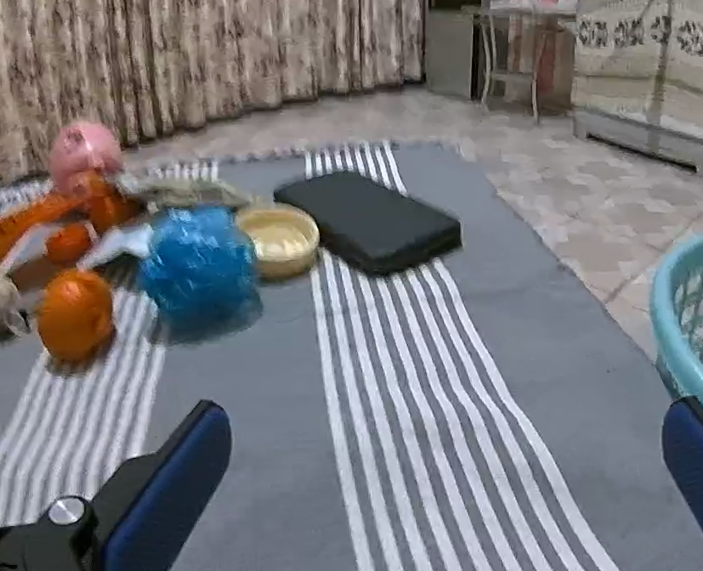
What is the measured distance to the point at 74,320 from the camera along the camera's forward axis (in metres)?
0.27

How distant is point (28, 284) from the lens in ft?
1.14

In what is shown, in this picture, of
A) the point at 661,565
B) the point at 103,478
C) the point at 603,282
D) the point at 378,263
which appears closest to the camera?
the point at 661,565

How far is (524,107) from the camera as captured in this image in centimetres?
246.2

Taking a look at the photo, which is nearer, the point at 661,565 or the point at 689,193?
the point at 661,565

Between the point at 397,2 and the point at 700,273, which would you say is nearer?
the point at 700,273

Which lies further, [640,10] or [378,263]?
[640,10]

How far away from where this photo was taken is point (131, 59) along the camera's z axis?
2.07m

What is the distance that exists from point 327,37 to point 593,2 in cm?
142.8

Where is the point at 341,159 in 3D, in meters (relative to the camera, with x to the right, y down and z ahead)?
(-0.012, -0.124, 0.508)

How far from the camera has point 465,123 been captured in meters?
2.29

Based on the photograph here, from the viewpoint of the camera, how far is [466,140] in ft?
6.80

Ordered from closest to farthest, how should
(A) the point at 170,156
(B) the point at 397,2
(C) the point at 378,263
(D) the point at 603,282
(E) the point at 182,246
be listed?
(E) the point at 182,246 < (C) the point at 378,263 < (D) the point at 603,282 < (A) the point at 170,156 < (B) the point at 397,2

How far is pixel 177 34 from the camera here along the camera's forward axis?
7.109 feet

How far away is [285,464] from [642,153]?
7.166 ft

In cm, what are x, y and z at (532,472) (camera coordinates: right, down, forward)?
(6.9, 7.5, 18.9)

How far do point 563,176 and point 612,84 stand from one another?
0.55 metres

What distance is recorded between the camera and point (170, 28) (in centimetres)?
213.0

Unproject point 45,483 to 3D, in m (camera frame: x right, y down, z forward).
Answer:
(-0.143, 0.090, 0.197)

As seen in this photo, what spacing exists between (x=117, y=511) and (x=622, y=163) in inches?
82.25

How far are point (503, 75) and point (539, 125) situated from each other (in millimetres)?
403

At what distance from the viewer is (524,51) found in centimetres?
237.8

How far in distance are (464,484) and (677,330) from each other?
5.03 inches
